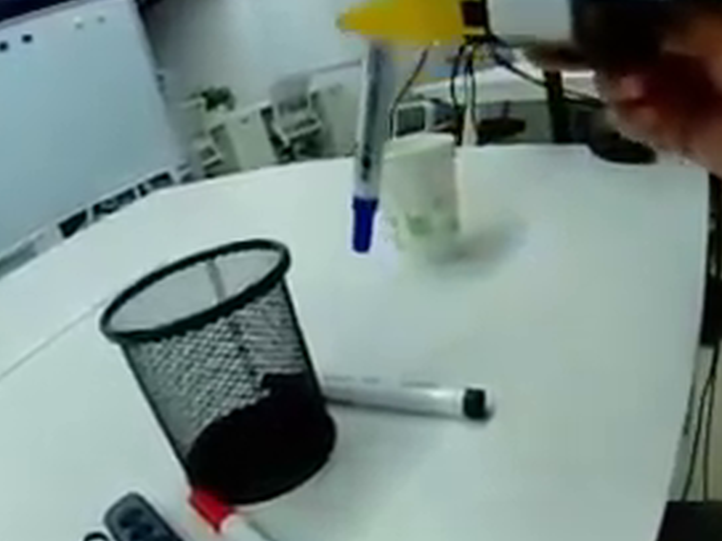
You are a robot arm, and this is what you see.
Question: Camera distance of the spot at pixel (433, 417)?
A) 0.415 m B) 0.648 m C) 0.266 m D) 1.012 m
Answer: C

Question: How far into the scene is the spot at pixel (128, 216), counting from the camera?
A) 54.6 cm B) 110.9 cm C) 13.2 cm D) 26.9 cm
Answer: B

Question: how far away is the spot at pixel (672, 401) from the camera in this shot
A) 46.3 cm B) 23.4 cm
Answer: B

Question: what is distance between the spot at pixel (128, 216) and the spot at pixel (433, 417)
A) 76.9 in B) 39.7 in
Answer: B

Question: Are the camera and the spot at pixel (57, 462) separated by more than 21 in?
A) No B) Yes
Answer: A

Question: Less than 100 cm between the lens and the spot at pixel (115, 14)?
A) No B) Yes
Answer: A

